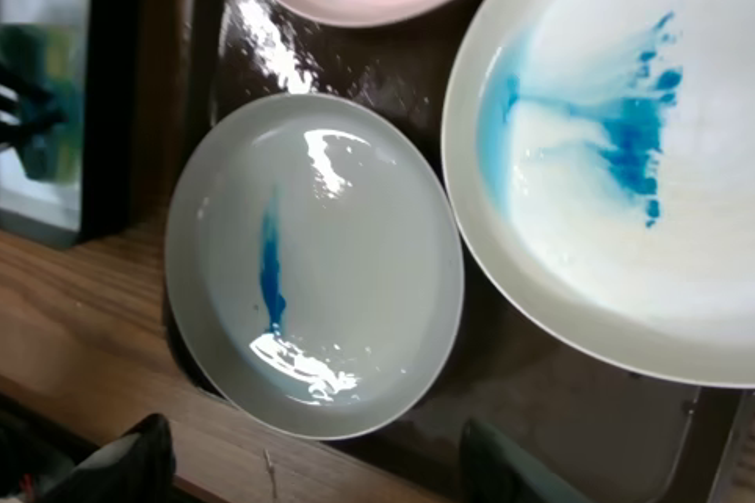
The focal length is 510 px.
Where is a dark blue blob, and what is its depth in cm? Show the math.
Pixel: (268, 227)
Edge pixels: (265, 211), (276, 334)
Apparent size = √((276 - 265)² + (334 - 211)²) = 123 px
Physical size ≈ 7.3 cm
Depth = focal length × physical size / apparent size = 510 × 7.3 / 123 = 30.3 cm
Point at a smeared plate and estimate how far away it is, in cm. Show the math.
Pixel: (314, 259)
Edge pixels: (314, 96), (314, 437)
Apparent size = 437 - 96 = 341 px
Physical size ≈ 18.4 cm
Depth = focal length × physical size / apparent size = 510 × 18.4 / 341 = 27.5 cm
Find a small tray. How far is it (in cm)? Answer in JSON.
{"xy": [638, 436], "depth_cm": 21.4}
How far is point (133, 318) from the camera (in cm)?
37.3
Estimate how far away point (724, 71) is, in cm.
18.4
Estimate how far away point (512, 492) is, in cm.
7.0
